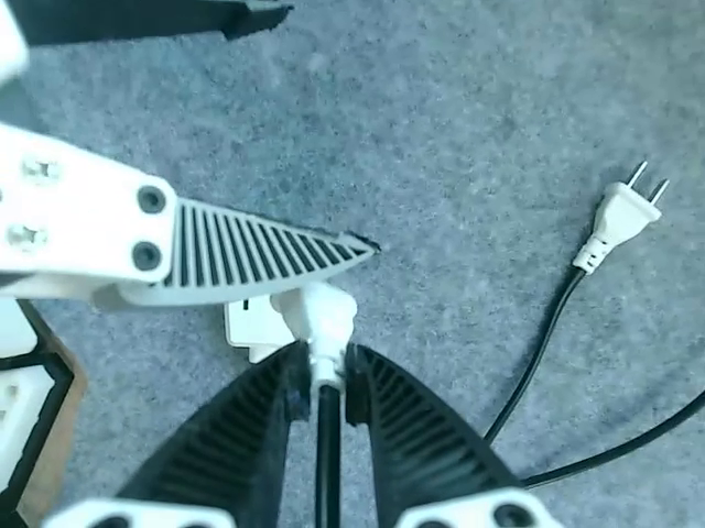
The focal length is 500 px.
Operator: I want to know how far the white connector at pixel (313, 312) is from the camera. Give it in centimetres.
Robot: 13.6cm.
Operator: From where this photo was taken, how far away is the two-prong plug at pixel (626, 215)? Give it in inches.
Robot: 8.3in.
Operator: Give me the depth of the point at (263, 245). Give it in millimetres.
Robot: 132mm.
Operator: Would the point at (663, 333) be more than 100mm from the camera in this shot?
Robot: Yes.
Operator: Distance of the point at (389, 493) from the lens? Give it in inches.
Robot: 3.3in.
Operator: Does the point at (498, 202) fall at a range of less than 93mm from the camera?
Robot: No.
